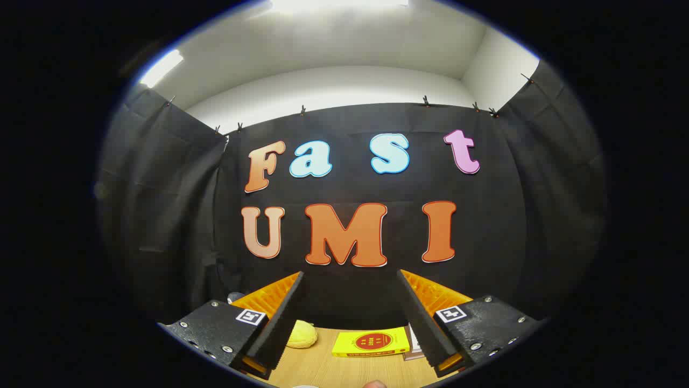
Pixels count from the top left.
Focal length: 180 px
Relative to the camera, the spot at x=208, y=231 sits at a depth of 0.84 meters.
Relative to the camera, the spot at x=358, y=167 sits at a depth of 0.83 meters.
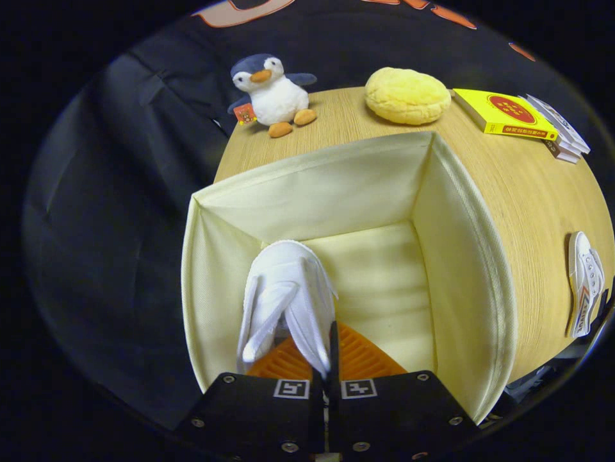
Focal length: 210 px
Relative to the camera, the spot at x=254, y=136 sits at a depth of 0.43 meters.
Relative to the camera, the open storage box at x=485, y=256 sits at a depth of 0.09 meters.
